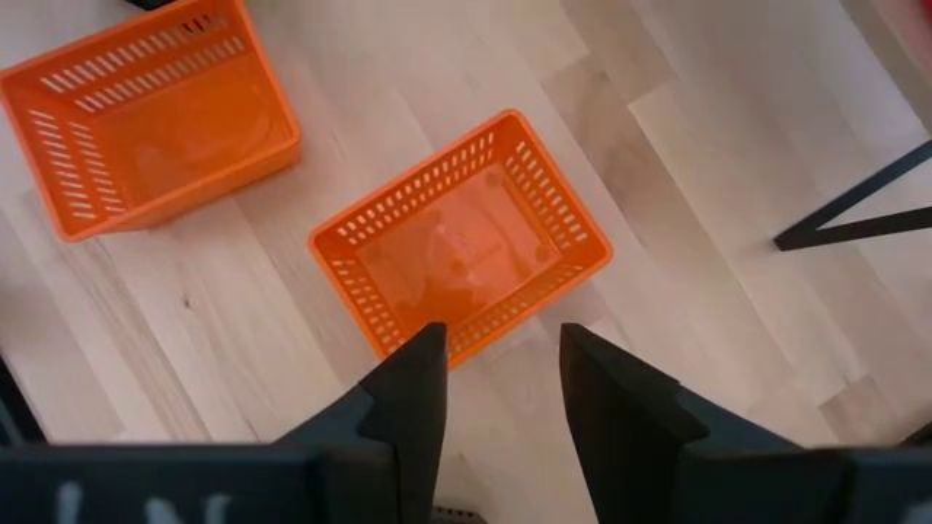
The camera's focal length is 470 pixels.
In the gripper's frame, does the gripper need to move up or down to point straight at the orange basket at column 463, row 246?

down

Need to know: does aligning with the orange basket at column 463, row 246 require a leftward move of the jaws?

Yes.

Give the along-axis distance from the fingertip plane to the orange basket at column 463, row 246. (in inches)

8.9

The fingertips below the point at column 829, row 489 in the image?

No.

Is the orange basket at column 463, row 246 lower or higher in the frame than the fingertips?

Higher.

